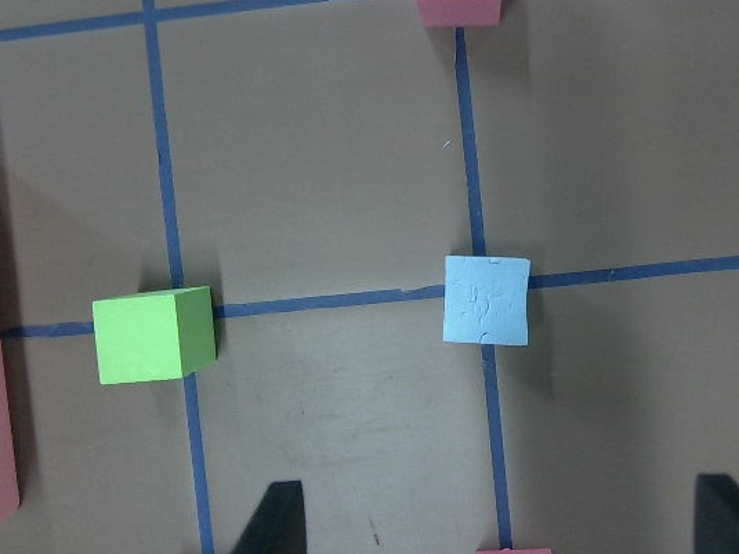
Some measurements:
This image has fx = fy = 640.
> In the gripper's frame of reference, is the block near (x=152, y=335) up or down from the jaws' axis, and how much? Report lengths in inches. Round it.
Shift 1 inch down.
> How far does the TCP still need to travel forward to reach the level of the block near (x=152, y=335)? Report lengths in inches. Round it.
Close to 11 inches.
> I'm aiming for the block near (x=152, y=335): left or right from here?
That's left.
